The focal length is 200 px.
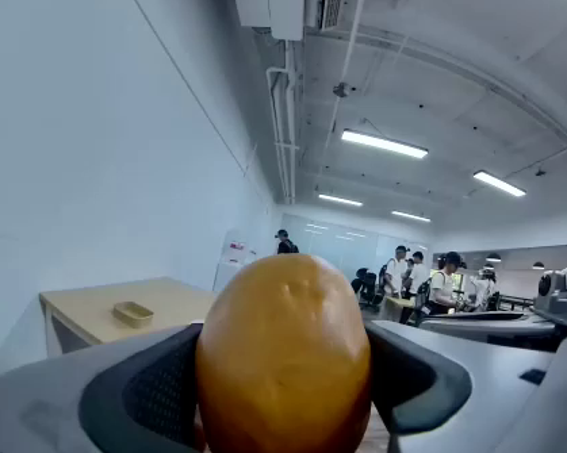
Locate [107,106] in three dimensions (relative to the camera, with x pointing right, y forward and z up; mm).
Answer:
(-743, 624, 512)

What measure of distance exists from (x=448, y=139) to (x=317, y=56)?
2.52 meters

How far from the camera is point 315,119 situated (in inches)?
132.65

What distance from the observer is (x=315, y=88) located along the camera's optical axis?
254.3 cm

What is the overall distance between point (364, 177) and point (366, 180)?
3.09 inches

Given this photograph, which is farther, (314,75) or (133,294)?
(314,75)

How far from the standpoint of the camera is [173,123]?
43.19 inches

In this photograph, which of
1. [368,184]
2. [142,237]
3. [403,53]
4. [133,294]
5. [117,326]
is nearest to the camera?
[117,326]

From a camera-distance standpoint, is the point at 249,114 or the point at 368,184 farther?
the point at 368,184

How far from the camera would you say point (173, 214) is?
1360mm

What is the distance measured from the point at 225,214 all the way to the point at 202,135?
41.85 inches

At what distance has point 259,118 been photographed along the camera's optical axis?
2.70 m

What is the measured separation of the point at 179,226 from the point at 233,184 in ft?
3.49

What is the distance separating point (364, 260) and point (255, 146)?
3875 millimetres

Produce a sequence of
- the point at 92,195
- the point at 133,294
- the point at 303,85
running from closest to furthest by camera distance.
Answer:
1. the point at 92,195
2. the point at 133,294
3. the point at 303,85

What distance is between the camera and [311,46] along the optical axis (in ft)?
6.04

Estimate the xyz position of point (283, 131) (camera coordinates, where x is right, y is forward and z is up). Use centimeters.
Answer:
(0.3, 257.1, 126.4)

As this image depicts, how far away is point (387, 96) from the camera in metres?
2.34

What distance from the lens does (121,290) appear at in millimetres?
856

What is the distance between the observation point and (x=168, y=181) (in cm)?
120.8

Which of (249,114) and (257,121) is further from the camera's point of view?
(257,121)

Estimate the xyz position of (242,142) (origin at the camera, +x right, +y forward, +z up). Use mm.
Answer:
(-487, 2327, 1014)

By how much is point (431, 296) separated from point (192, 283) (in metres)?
2.35
